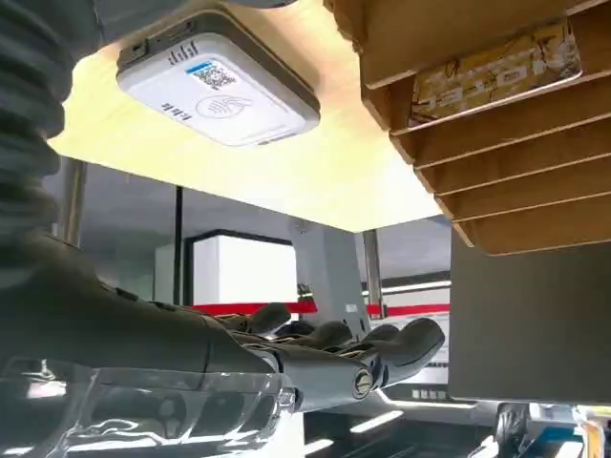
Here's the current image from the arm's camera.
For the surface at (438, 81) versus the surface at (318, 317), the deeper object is the surface at (318, 317).
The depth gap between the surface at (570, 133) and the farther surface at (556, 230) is 1.4 inches.
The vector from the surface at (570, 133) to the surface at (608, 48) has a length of 1.9 inches.
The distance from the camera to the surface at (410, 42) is 6.5 inches.
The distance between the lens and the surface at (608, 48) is 5.7 inches.
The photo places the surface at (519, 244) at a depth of 9.1 inches.
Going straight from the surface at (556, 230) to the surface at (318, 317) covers 53.7 inches.
